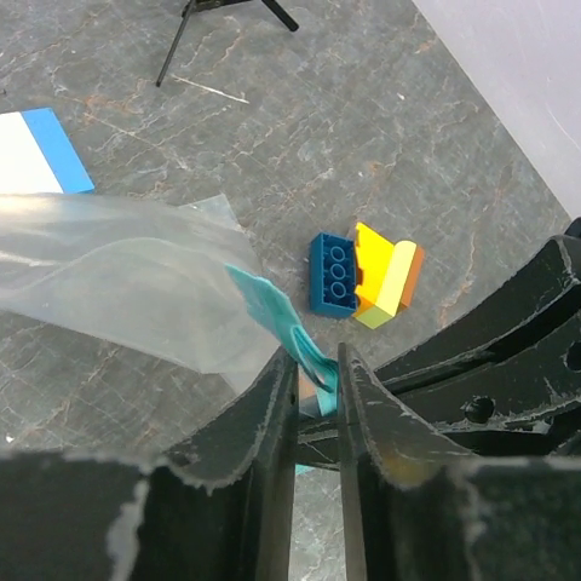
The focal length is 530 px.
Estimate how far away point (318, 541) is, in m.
0.347
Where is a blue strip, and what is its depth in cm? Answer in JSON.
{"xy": [41, 121], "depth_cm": 33.2}
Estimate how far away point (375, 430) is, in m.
0.086
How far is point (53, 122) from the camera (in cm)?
33.6
